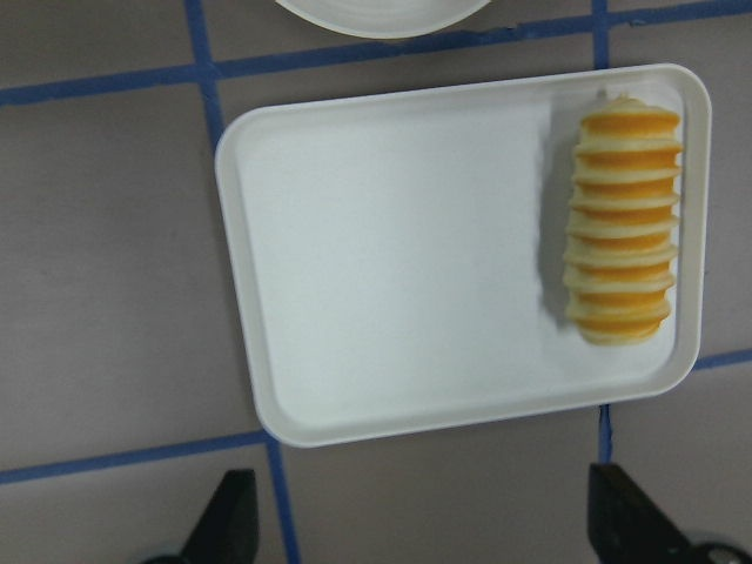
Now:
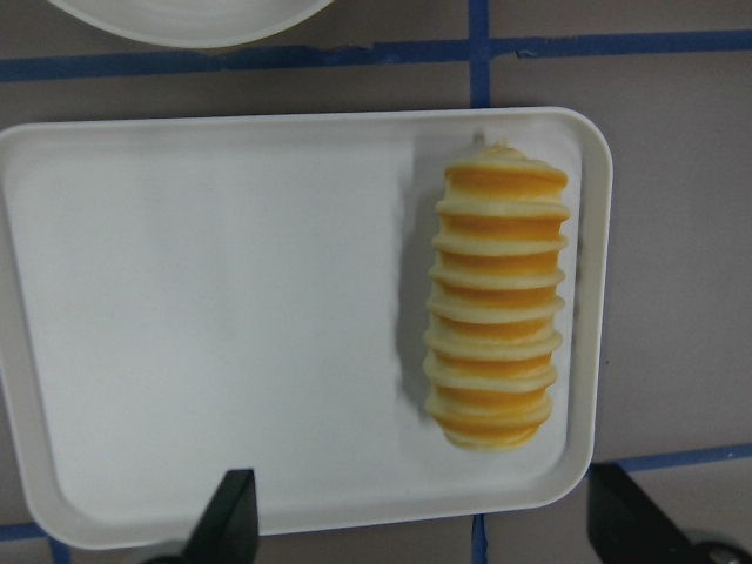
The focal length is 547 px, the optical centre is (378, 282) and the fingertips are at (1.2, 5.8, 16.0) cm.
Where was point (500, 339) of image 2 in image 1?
[634, 250]
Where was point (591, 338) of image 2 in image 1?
[695, 252]
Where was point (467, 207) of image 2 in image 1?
[605, 146]
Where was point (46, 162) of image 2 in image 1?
[269, 138]
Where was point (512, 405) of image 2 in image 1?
[643, 304]
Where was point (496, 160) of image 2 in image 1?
[626, 108]
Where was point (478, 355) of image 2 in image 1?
[617, 264]
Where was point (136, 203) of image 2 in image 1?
[337, 166]
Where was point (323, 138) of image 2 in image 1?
[481, 102]
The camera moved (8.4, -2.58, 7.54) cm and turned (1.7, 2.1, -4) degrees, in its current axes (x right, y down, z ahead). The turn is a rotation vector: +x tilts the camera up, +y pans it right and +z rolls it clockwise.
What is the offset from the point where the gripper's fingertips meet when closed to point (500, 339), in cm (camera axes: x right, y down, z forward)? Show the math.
Match in image 1: (634, 250)
Lens distortion: small
With the camera's turn undone = (634, 250) rotated by (-1.7, -2.1, 4) degrees = (611, 284)
Shift in x = 611 - 500 = 111 px
Pixels from centre = 611 - 378 = 233 px
Depth = (focal length * move right - pixels from centre * move ahead) / shift = (547 * 8.4 - 233 * 7.54) / 111 = (4594.8 - 1756.82) / 111 = 2837.98 / 111 = 25.6 cm
Right of the camera = (x - centre x) * depth / focal length = (500 - 378) * 25.6 / 547 = 5.7 cm
Down from the camera = (y - centre y) * depth / focal length = (339 - 282) * 25.6 / 547 = 2.7 cm
From the fingertips = (right, down, depth) - fingertips = (5.7, 2.7, 25.6) - (1.2, 5.8, 16.0) = (4.5, -3.1, 9.6) cm
Would closing now pinch that exact spot? no
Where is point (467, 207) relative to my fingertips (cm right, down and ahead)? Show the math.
Match in image 1: (605, 146)
Lens distortion: small
With the camera's turn undone = (605, 146) rotated by (-1.7, -2.1, 4) degrees = (589, 180)
Shift in x = 589 - 467 = 122 px
Pixels from centre = 589 - 378 = 211 px
Depth = (focal length * move right - pixels from centre * move ahead) / shift = (547 * 8.4 - 211 * 7.54) / 122 = (4594.8 - 1590.94) / 122 = 3003.86 / 122 = 24.6 cm
Right of the camera = (x - centre x) * depth / focal length = (467 - 378) * 24.6 / 547 = 4.0 cm
Down from the camera = (y - centre y) * depth / focal length = (207 - 282) * 24.6 / 547 = -3.4 cm
From the fingertips = (right, down, depth) - fingertips = (4.0, -3.4, 24.6) - (1.2, 5.8, 16.0) = (2.8, -9.2, 8.6) cm
Would closing now pinch that exact spot? no
